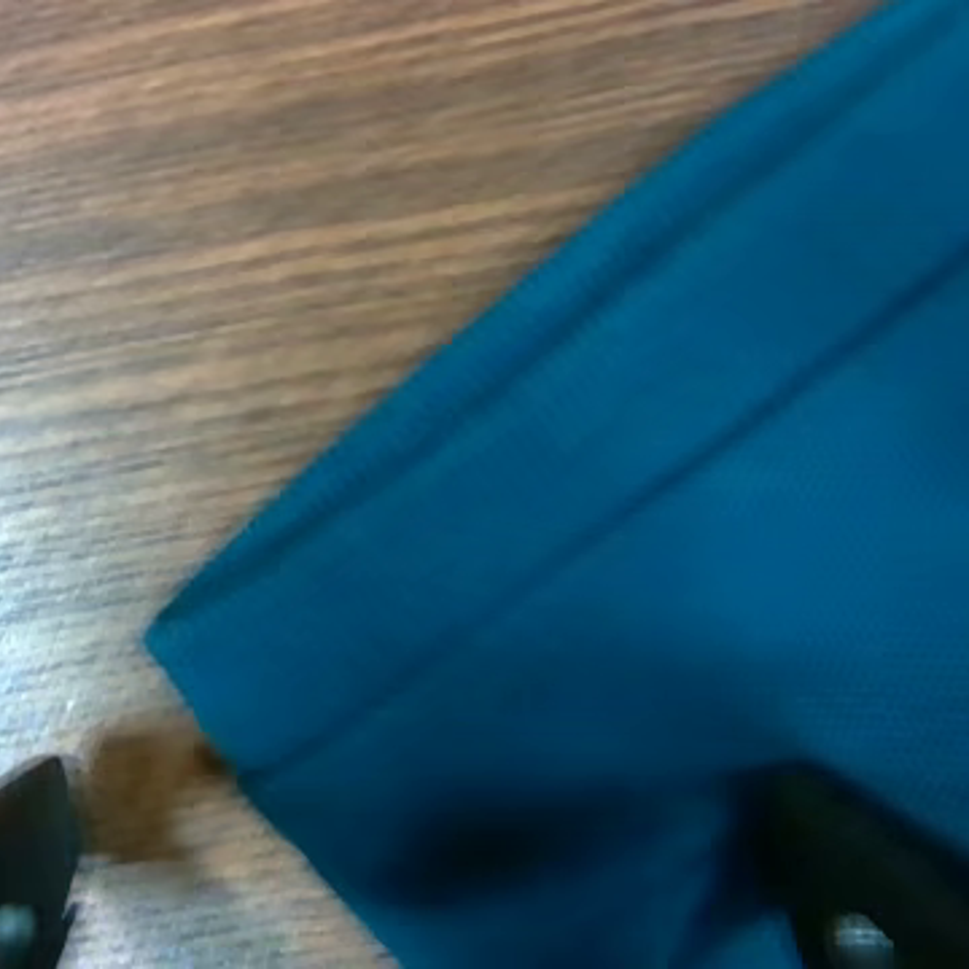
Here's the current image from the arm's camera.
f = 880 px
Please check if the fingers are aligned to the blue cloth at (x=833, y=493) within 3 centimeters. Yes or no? no
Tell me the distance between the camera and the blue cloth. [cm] Approximately 9 centimeters.
